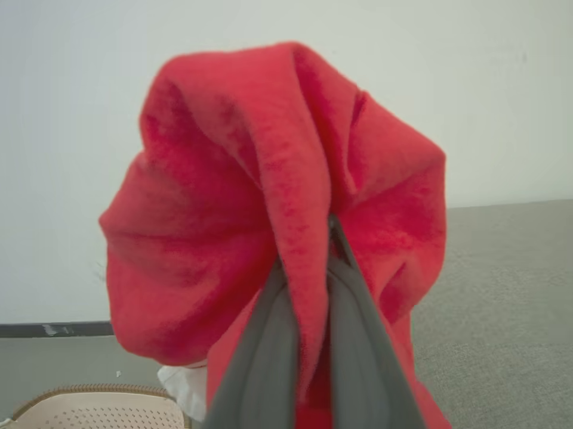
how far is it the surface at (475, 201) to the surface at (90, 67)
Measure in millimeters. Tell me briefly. The Euclidean distance from the surface at (475, 201) to the surface at (90, 67) measures 696 mm.
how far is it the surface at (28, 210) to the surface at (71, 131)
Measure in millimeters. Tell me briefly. The Euclidean distance from the surface at (28, 210) to the surface at (71, 131) measures 207 mm.
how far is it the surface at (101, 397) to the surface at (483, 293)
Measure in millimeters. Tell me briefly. The Euclidean distance from the surface at (101, 397) to the surface at (483, 293) measures 564 mm.
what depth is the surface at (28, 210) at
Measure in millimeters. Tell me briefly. The surface at (28, 210) sits 582 mm from the camera.
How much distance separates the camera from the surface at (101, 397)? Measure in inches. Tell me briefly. The estimated depth of the surface at (101, 397) from the camera is 18 in.
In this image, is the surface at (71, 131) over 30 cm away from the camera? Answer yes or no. yes
